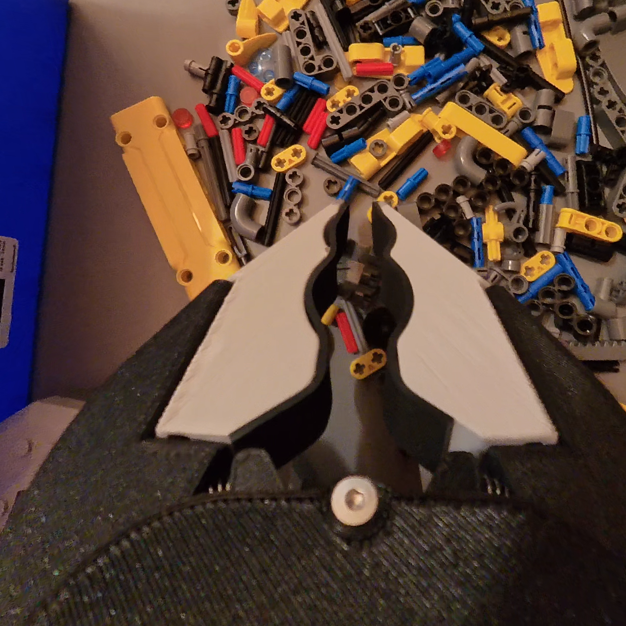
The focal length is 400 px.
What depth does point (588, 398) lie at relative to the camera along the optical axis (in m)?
0.068

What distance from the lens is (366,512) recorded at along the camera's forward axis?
0.057m

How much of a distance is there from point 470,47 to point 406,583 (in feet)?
0.574

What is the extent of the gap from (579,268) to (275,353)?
0.135 metres

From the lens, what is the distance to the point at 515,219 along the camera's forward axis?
0.144 m

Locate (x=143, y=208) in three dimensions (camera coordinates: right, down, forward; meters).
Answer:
(-0.071, -0.046, 0.174)

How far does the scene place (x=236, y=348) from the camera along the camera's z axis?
0.083m

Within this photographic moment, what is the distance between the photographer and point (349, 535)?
0.055 meters

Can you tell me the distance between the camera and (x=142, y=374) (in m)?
0.080

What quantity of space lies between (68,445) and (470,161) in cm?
15.0

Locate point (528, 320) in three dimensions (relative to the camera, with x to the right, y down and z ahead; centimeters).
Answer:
(4.7, 0.1, 8.2)

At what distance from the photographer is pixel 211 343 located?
0.085 meters

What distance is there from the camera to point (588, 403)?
6.7 cm

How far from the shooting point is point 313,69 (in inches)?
6.22

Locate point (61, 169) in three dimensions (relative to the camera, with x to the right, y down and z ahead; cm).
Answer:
(-10.8, -6.4, 17.9)
